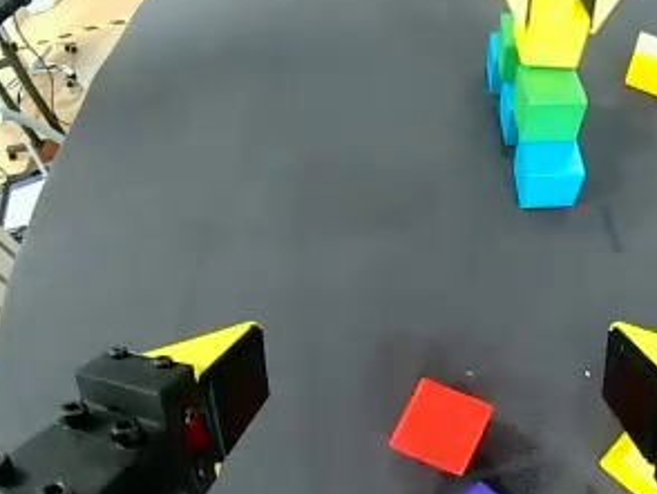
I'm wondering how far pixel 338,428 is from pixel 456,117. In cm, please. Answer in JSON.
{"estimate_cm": 19.4}
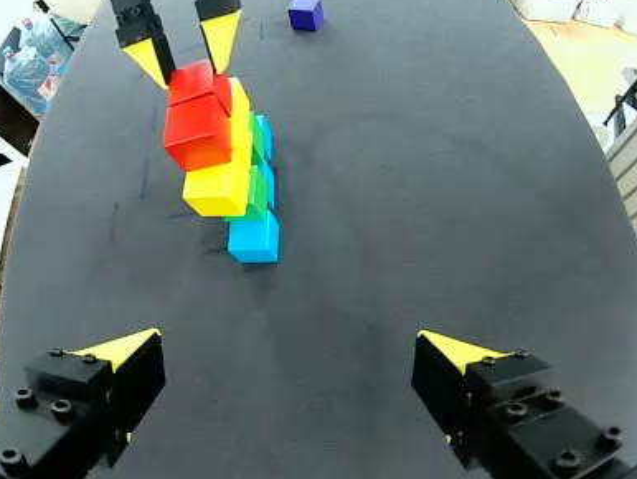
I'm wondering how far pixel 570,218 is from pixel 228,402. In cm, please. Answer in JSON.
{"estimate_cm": 31.4}
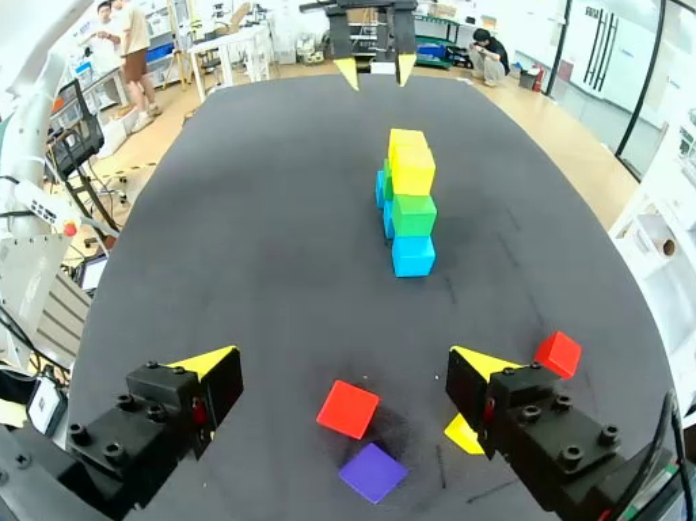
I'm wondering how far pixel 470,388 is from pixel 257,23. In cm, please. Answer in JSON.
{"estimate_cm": 316.6}
